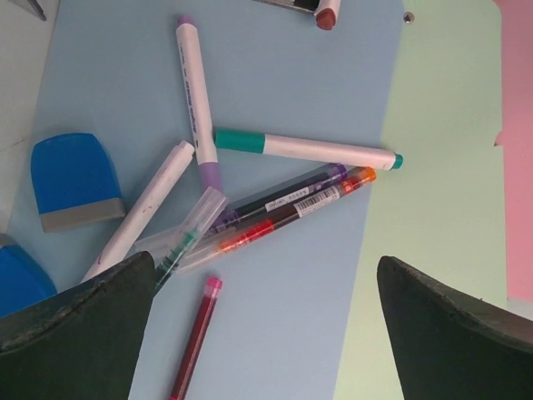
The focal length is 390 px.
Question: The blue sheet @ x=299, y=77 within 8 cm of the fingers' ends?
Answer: No

